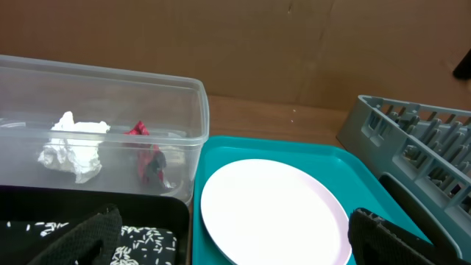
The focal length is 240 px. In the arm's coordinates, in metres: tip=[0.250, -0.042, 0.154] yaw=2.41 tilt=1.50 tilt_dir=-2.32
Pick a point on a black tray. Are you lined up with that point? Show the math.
Black tray: pixel (32, 205)
Spot straight below the gripper: below the image
Gap right in the image ≈ -0.179 m
Gap up in the image ≈ 0.102 m
Image right, in the arm's axes = (cos(yaw), sin(yaw)) = (cos(2.41), sin(2.41)) = (-0.744, 0.668)
Image up, in the arm's axes = (-sin(yaw), cos(yaw)) = (-0.668, -0.744)
Move = gap right * image right + gap up * image up = -0.179 * (-0.744, 0.668) + 0.102 * (-0.668, -0.744) = (0.065, -0.195) m
Goal = tip + move = (0.250, -0.042) + (0.065, -0.195) = (0.315, -0.237) m
Length of the move = sqrt(0.065^2 + (-0.195)^2) = 0.206 m
Lined up (within 0.02 m)? 0.206 >= 0.02, so no
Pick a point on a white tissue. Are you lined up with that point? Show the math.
White tissue: pixel (69, 154)
Spot straight below the gripper: below the image
Gap right in the image ≈ -0.150 m
Gap up in the image ≈ 0.128 m
Image right, in the arm's axes = (cos(yaw), sin(yaw)) = (cos(2.41), sin(2.41)) = (-0.744, 0.668)
Image up, in the arm's axes = (-sin(yaw), cos(yaw)) = (-0.668, -0.744)
Move = gap right * image right + gap up * image up = -0.150 * (-0.744, 0.668) + 0.128 * (-0.668, -0.744) = (0.026, -0.195) m
Goal = tip + move = (0.250, -0.042) + (0.026, -0.195) = (0.276, -0.237) m
Length of the move = sqrt(0.026^2 + (-0.195)^2) = 0.197 m
Lined up (within 0.02 m)? 0.197 >= 0.02, so no
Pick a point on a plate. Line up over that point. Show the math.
Plate: pixel (275, 219)
Spot straight below the gripper: below the image
Gap right in the image ≈ 0.082 m
Gap up in the image ≈ 0.137 m
Image right, in the arm's axes = (cos(yaw), sin(yaw)) = (cos(2.41), sin(2.41)) = (-0.744, 0.668)
Image up, in the arm's axes = (-sin(yaw), cos(yaw)) = (-0.668, -0.744)
Move = gap right * image right + gap up * image up = 0.082 * (-0.744, 0.668) + 0.137 * (-0.668, -0.744) = (-0.153, -0.047) m
Goal = tip + move = (0.250, -0.042) + (-0.153, -0.047) = (0.097, -0.089) m
Length of the move = sqrt((-0.153)^2 + (-0.047)^2) = 0.160 m
Already lined up (within 0.02 m)? 0.160 >= 0.02, so no
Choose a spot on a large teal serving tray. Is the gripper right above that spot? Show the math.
Large teal serving tray: pixel (333, 165)
Spot straight below the gripper: below the image
Gap right in the image ≈ 0.213 m
Gap up in the image ≈ 0.281 m
Image right, in the arm's axes = (cos(yaw), sin(yaw)) = (cos(2.41), sin(2.41)) = (-0.744, 0.668)
Image up, in the arm's axes = (-sin(yaw), cos(yaw)) = (-0.668, -0.744)
Move = gap right * image right + gap up * image up = 0.213 * (-0.744, 0.668) + 0.281 * (-0.668, -0.744) = (-0.346, -0.067) m
Goal = tip + move = (0.250, -0.042) + (-0.346, -0.067) = (-0.096, -0.109) m
Length of the move = sqrt((-0.346)^2 + (-0.067)^2) = 0.352 m
Lined up (within 0.02 m)? 0.352 >= 0.02, so no
